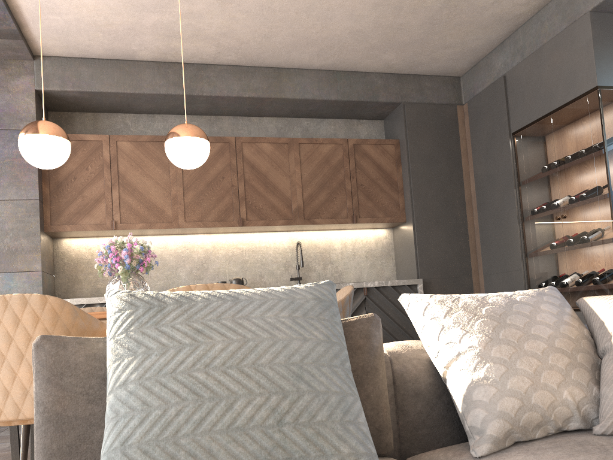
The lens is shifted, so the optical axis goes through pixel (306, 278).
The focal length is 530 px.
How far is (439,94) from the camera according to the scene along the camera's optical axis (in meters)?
5.46

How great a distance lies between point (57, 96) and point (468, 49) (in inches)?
148

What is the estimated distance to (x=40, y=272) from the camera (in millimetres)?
4386

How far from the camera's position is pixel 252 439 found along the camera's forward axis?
0.93 metres

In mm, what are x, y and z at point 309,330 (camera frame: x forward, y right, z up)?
(1100, 6, -109)

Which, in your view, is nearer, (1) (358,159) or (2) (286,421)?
(2) (286,421)

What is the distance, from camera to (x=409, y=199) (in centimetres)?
531

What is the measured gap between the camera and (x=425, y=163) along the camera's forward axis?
5336 mm

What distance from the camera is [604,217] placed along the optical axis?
3.85m

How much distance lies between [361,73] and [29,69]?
301 centimetres

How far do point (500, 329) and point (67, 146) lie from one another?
2.29m

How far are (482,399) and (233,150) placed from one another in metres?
4.24

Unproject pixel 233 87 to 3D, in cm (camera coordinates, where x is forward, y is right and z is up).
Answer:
(492, -68, 178)

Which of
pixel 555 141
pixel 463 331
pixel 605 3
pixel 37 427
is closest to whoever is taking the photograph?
pixel 37 427

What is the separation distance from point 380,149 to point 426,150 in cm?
46

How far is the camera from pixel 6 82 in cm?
444

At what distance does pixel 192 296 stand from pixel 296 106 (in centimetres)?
448

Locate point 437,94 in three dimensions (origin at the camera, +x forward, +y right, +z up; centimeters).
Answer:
(546, 136, 189)

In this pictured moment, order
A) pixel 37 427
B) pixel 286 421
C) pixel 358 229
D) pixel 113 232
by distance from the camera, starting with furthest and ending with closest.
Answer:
1. pixel 358 229
2. pixel 113 232
3. pixel 37 427
4. pixel 286 421

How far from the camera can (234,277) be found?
5272 millimetres

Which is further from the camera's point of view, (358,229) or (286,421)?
(358,229)

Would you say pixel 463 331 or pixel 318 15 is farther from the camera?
pixel 318 15

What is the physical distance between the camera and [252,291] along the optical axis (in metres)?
1.18
